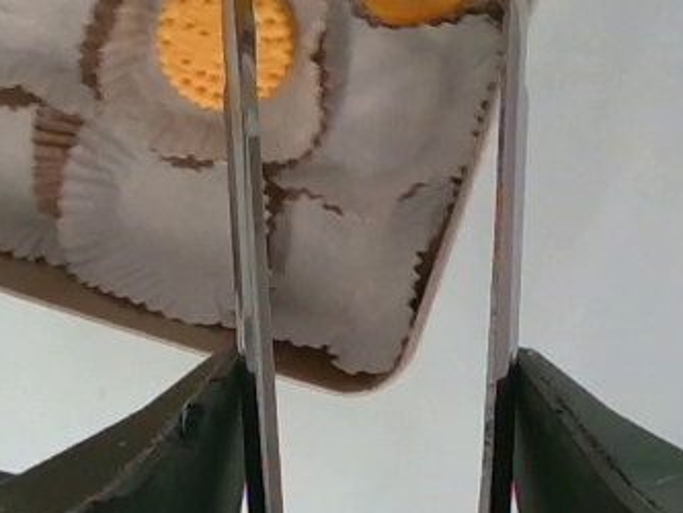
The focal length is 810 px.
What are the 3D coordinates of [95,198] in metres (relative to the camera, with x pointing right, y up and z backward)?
(-0.086, 0.021, -0.288)

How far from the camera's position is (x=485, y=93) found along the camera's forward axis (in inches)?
10.06

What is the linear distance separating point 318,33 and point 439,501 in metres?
0.20

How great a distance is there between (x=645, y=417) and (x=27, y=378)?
0.25m

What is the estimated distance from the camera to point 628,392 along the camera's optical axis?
0.31 metres

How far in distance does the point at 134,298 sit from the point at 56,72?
79 millimetres

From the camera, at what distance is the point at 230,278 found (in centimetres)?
28.5

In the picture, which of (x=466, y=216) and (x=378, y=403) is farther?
(x=378, y=403)

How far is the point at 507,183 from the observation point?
28.0cm

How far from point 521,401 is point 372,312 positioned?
0.494 feet

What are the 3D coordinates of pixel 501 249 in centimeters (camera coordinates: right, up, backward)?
(5.9, 0.3, -29.2)

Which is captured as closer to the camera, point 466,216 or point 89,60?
point 89,60

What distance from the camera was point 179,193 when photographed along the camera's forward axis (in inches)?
11.32

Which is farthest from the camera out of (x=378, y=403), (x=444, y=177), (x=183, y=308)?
(x=378, y=403)

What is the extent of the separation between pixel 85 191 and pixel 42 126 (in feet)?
0.09

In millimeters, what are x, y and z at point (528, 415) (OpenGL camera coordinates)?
(29, -24, -121)

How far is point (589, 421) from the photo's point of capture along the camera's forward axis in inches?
3.96

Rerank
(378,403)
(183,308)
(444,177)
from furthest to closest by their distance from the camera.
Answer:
(378,403) → (183,308) → (444,177)

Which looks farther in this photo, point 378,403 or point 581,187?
point 378,403

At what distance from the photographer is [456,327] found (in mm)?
309

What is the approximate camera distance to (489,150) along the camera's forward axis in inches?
11.13

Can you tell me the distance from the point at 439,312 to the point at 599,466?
8.74 inches

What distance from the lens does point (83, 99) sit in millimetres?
272
